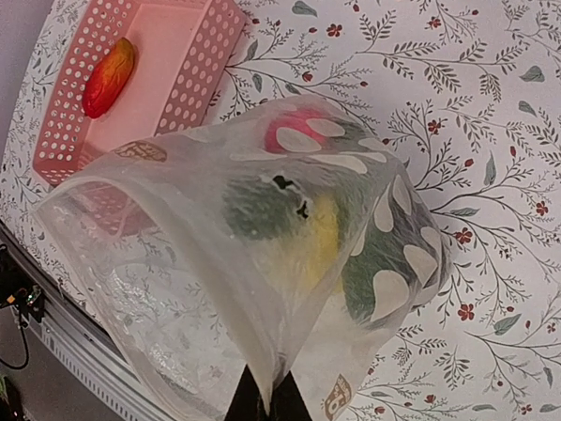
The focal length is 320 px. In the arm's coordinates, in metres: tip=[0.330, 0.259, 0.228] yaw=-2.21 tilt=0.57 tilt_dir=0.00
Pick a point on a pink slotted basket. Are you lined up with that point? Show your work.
Pink slotted basket: pixel (184, 28)
Spot straight below the gripper: (345, 256)
Error right in the image ≈ -0.184 m
Error up in the image ≈ 0.276 m
Image right, in the arm's axes = (cos(yaw), sin(yaw)) = (cos(-2.21), sin(-2.21)) = (-0.597, -0.803)
Image up, in the arm's axes = (-sin(yaw), cos(yaw)) = (0.803, -0.597)
Move = error right · image right + error up · image up = -0.184 · (-0.597, -0.803) + 0.276 · (0.803, -0.597) = (0.331, -0.017) m
Target = tip + move = (0.330, 0.259) + (0.331, -0.017) = (0.661, 0.242) m
Distance to move = √(0.331² + (-0.017)²) = 0.331 m
Lined up (within 0.02 m)? 0.331 ≥ 0.02, so no
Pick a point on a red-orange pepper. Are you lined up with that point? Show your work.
Red-orange pepper: pixel (109, 76)
Spot straight below the gripper: (345, 256)
Error right in the image ≈ -0.276 m
Error up in the image ≈ 0.219 m
Image right, in the arm's axes = (cos(yaw), sin(yaw)) = (cos(-2.21), sin(-2.21)) = (-0.597, -0.803)
Image up, in the arm's axes = (-sin(yaw), cos(yaw)) = (0.803, -0.597)
Move = error right · image right + error up · image up = -0.276 · (-0.597, -0.803) + 0.219 · (0.803, -0.597) = (0.341, 0.091) m
Target = tip + move = (0.330, 0.259) + (0.341, 0.091) = (0.671, 0.350) m
Distance to move = √(0.341² + 0.091²) = 0.353 m
Lined up (within 0.02 m)? 0.353 ≥ 0.02, so no
